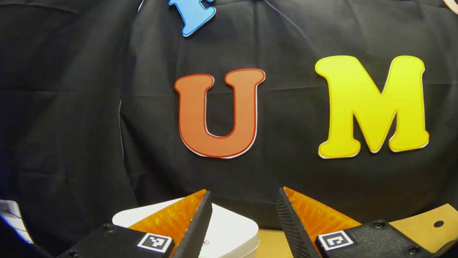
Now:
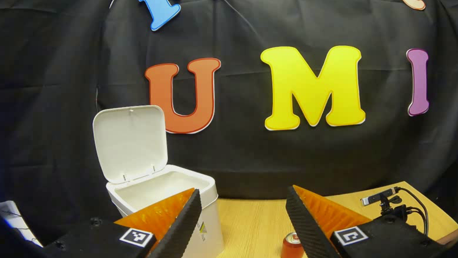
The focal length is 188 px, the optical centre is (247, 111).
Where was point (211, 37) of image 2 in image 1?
[253, 45]
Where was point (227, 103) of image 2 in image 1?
[274, 123]
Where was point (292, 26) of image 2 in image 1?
[348, 32]
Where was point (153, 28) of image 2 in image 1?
[184, 34]
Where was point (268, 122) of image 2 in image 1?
[323, 149]
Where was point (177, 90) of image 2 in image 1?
[212, 106]
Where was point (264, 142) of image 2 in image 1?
[315, 171]
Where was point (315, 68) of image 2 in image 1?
[378, 82]
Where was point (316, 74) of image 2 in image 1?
[380, 89]
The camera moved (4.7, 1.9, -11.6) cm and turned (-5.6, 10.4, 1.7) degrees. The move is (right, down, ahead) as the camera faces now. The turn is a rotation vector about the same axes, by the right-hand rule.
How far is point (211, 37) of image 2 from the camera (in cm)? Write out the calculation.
In image 1: (253, 45)
Lens distortion: too large to triangulate
Depth: about 63.9 cm
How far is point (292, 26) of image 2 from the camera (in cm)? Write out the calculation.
In image 1: (348, 32)
Lens distortion: too large to triangulate
Depth: about 60.0 cm
